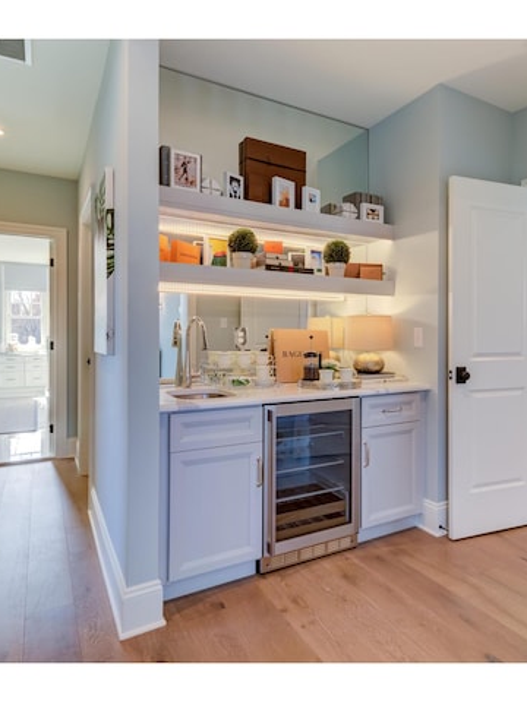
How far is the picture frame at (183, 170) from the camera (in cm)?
233.6
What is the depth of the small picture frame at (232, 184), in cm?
250.8
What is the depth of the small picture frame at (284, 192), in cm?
264.3
